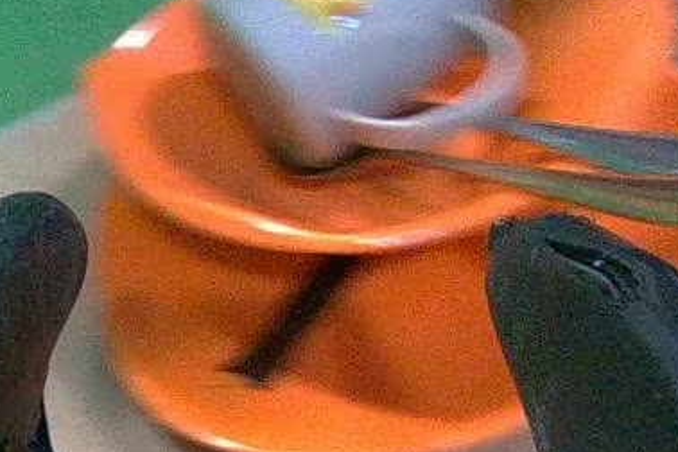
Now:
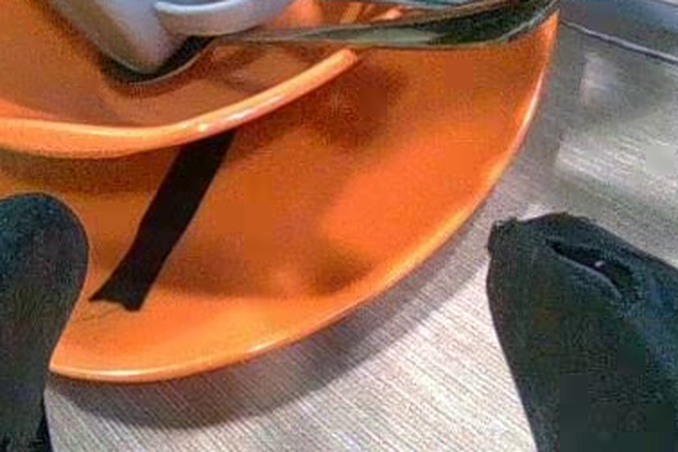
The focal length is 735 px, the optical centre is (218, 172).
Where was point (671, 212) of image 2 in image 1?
out of view
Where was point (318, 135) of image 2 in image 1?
[464, 258]
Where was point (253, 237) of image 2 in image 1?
[385, 345]
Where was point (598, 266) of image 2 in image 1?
on the gripper
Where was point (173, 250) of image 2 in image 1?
[304, 339]
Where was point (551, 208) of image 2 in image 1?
out of view
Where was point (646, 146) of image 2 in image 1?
out of view
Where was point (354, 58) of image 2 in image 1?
[521, 201]
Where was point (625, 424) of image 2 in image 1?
on the gripper
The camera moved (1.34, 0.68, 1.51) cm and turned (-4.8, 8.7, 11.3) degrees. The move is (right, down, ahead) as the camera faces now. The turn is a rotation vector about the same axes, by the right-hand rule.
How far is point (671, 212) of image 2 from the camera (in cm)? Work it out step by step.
Same point in image 1: out of view, so can't triangulate
Depth by eye: about 19.0 cm
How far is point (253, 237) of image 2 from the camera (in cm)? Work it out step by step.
Same point in image 1: (385, 345)
Lens distortion: small
Without the rotation = (385, 345) rotated by (4.8, -8.7, -11.3) degrees = (293, 254)
Shift in x = 293 - 253 = 40 px
Pixels from centre = 293 - 218 = 75 px
Depth = (focal length * move right - pixels from centre * move ahead) / shift = (735 * 1.34 - 75 * 1.51) / 40 = (984.9 - 113.25) / 40 = 871.65 / 40 = 21.8 cm
